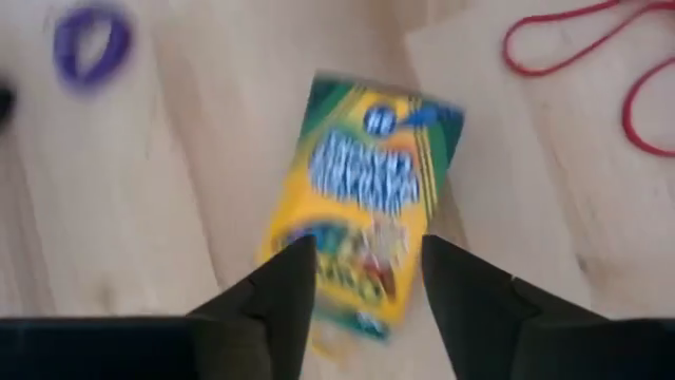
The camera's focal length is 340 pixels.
### Could you work out the distance between the crayon box at column 363, row 201 and the table at column 138, row 211?
About 14.3 centimeters.

### Depth to the crayon box at column 363, row 201, please.
About 15.1 centimeters.

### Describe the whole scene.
A yellow and green box lies on a pale wooden surface between two dark gripper fingers. A purple ring is at the upper left and a looped red cord is at the upper right. The picture is rather blurry.

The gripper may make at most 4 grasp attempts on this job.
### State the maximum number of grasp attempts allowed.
At most 4 grasp attempts are allowed.

### Give the depth of the point at column 50, row 200 relative to the camera.
About 21.7 centimeters.

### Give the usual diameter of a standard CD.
A standard CD is 12 centimetres across.

### Let me know the depth of the point at column 445, row 211.
About 17.2 centimeters.

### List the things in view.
There is a yellow and green box, a purple ring, a red cord, part of a black object at the left edge, a wooden surface and two dark gripper fingers.

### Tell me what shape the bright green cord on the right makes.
The cord is red, not green; it makes loose loops.

